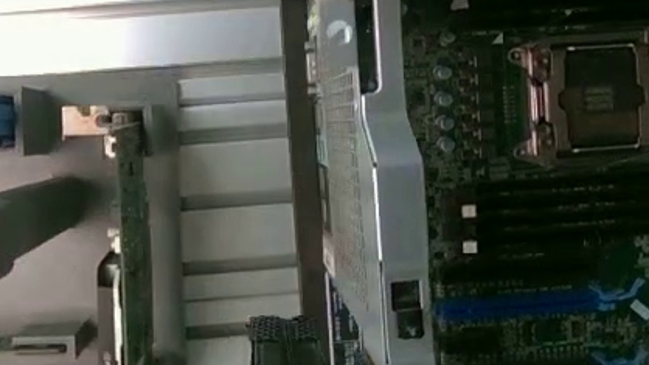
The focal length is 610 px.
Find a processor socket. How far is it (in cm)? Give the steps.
Location: (598, 89)
Opposite edges: (591, 34), (601, 150)
Span in the image = sqrt((601 - 591)**2 + (150 - 34)**2) = 116 px
Physical span ~ 6.8 cm
Distance = focal length * physical span / span in the image = 610 * 6.8 / 116 = 35.8 cm
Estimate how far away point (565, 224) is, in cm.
35.5
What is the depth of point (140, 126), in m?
0.323
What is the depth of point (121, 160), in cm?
29.3
